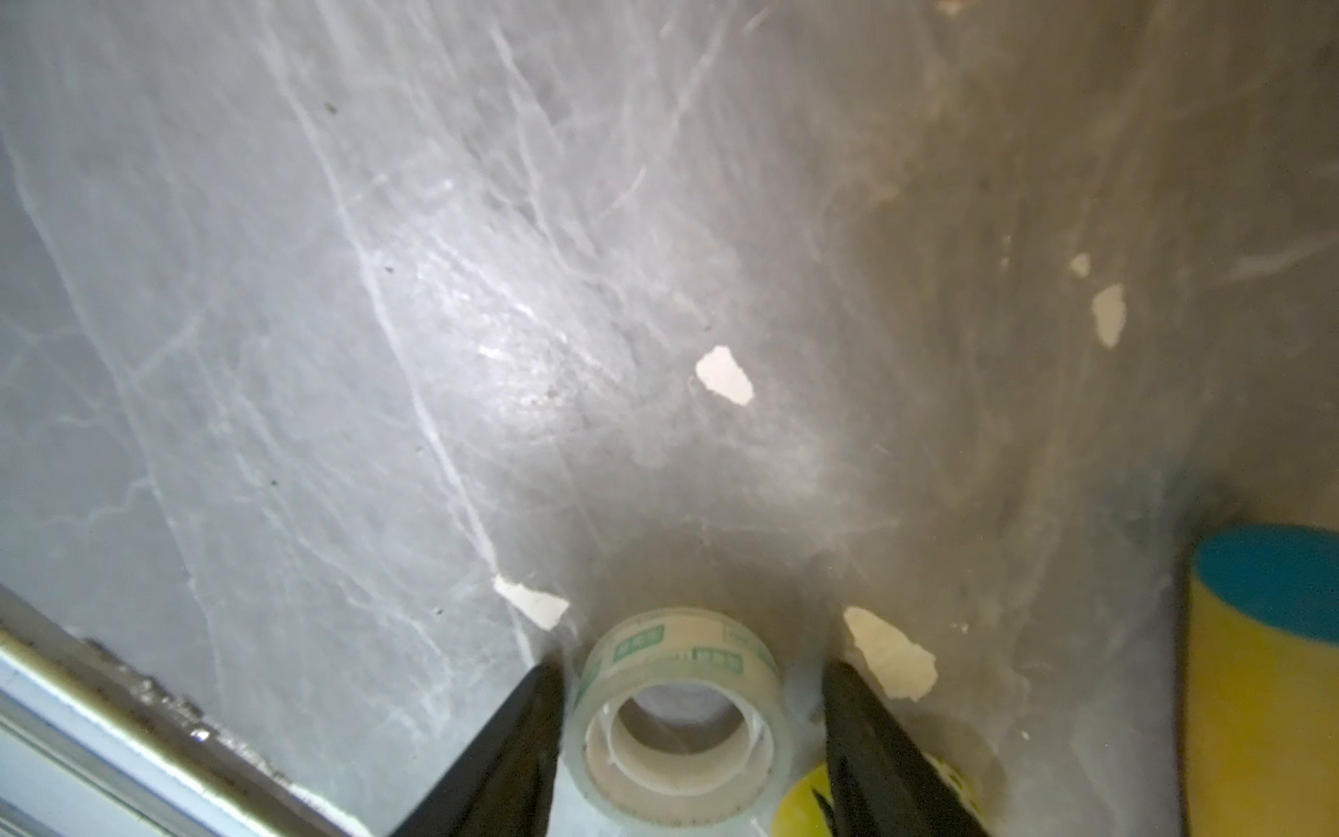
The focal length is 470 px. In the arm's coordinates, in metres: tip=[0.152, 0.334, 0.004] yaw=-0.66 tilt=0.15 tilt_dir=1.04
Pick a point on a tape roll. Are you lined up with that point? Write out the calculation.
Tape roll: pixel (681, 649)
Where the gripper would land: (686, 689)
Gap right in the picture ≈ -0.001 m
Gap up in the picture ≈ 0.017 m
Picture right, in the arm's axes = (cos(yaw), sin(yaw)) = (cos(-0.66), sin(-0.66)) = (0.790, -0.613)
Picture up, in the arm's axes = (-sin(yaw), cos(yaw)) = (0.613, 0.790)
Move = gap right × picture right + gap up × picture up = -0.001 × (0.790, -0.613) + 0.017 × (0.613, 0.790) = (0.010, 0.014) m
New position = tip + move = (0.152, 0.334) + (0.010, 0.014) = (0.162, 0.348) m
Distance to move = √(0.010² + 0.014²) = 0.017 m
Lined up (within 0.02 m)? 0.017 < 0.02, so yes
